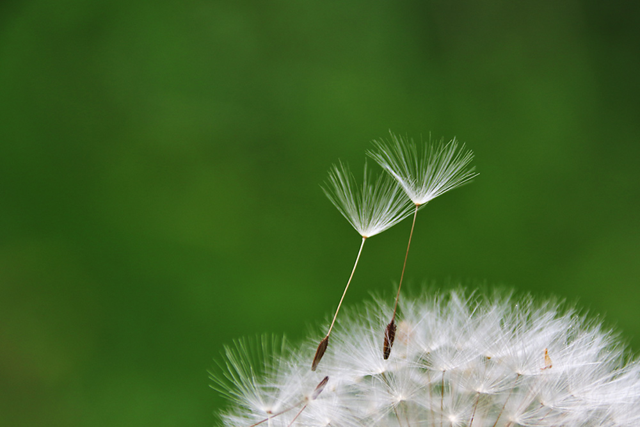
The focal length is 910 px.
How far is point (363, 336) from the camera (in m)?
0.09
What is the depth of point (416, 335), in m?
0.08
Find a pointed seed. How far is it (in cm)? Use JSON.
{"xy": [389, 338], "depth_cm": 7.3}
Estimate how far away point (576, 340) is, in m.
0.08
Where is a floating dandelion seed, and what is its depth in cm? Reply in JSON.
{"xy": [421, 185], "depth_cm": 7.5}
